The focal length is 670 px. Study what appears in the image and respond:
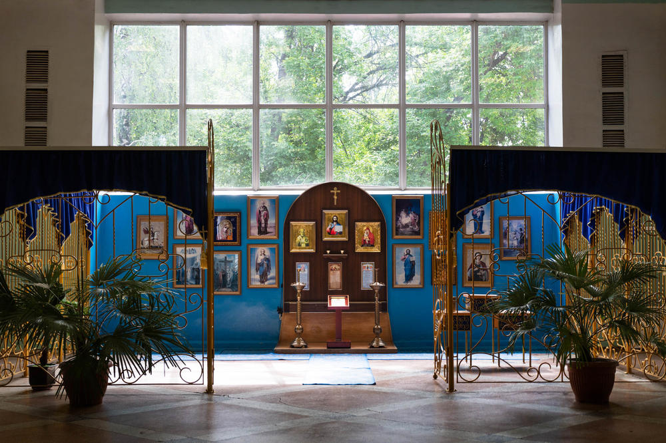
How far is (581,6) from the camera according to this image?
33.9 ft

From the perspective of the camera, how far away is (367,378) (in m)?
7.77

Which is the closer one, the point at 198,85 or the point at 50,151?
the point at 50,151

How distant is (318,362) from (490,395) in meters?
2.81

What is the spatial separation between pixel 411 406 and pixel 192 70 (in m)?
6.97

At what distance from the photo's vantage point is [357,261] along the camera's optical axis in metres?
10.6

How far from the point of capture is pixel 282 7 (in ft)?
35.3

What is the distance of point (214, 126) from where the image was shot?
10.9 meters

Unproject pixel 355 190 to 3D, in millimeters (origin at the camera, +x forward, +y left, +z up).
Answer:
(10602, -356, 494)

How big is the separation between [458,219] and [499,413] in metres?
2.02

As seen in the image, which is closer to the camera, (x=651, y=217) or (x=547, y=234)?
(x=651, y=217)

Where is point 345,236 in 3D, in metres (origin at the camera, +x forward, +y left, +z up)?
(10.56, -0.21, -0.24)

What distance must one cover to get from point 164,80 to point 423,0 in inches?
174

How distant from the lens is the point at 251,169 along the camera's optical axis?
10.9 metres

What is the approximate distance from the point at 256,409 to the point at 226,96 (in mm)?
6146

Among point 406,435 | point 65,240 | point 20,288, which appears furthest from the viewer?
point 65,240

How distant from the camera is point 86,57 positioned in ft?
33.8

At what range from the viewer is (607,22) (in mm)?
10297

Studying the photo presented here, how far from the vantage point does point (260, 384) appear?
753 cm

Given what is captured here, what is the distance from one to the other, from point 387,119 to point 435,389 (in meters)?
5.19

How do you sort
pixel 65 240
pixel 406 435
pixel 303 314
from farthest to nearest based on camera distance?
pixel 303 314, pixel 65 240, pixel 406 435

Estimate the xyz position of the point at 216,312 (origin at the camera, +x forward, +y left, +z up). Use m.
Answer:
(10.62, 1.87, -1.45)

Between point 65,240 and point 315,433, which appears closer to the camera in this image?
point 315,433
